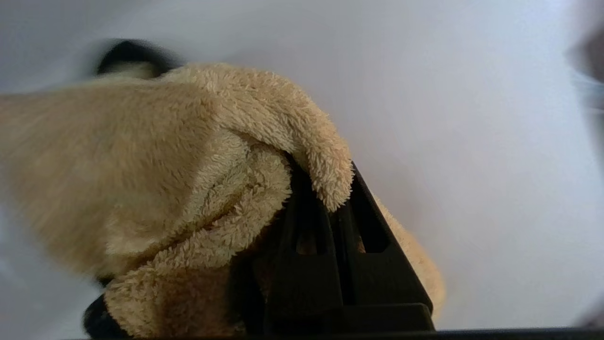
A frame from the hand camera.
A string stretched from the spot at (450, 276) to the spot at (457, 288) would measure 0.011 m.
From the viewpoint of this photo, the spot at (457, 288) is 0.175 m away.
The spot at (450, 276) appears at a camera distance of 0.171 m.
